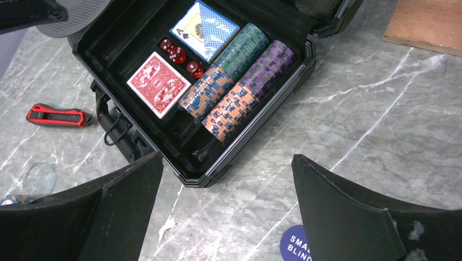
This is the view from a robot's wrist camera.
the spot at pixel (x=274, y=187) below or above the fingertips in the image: Below.
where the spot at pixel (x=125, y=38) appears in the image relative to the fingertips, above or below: Above.
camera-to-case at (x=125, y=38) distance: 396 mm.
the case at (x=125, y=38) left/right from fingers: Left: 180 mm.
